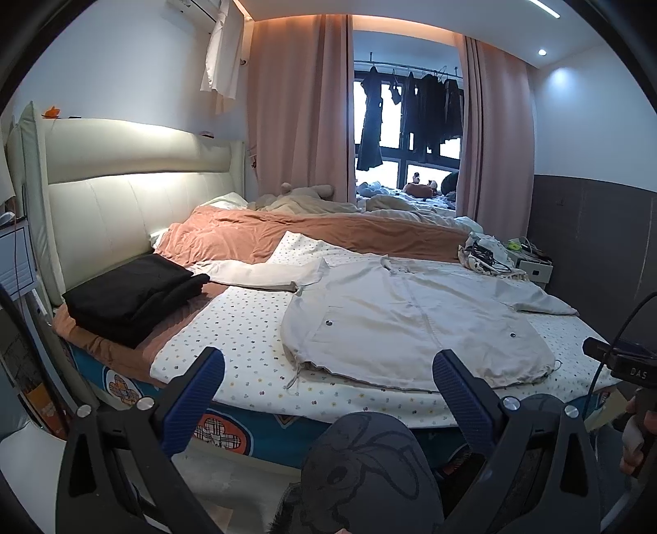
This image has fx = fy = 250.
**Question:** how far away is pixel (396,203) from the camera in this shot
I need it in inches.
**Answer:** I'd say 60.0 in.

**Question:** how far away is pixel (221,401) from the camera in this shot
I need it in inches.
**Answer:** I'd say 13.8 in.

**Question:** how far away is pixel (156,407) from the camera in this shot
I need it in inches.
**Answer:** I'd say 2.5 in.

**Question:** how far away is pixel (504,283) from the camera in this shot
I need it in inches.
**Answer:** I'd say 33.7 in.

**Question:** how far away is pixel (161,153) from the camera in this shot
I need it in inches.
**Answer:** I'd say 39.2 in.

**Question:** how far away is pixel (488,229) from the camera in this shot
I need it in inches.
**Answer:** I'd say 69.8 in.

